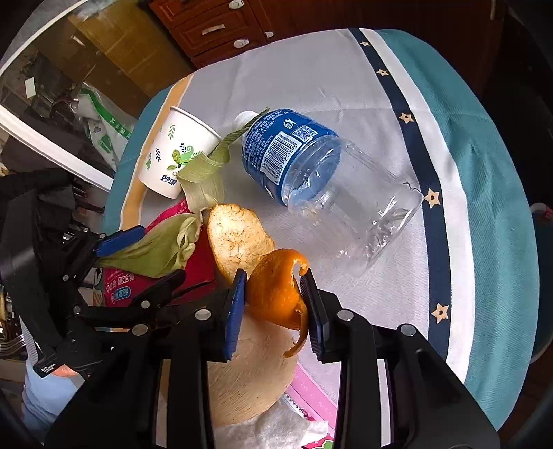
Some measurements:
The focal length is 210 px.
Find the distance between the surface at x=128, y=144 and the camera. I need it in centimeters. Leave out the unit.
32.1

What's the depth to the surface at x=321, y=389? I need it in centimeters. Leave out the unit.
12.0

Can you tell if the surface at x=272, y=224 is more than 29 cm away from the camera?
No

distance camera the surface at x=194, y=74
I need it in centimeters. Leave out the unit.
32.4

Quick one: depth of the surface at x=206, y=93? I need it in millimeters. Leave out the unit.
276

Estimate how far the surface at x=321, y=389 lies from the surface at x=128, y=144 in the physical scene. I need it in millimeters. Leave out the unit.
464

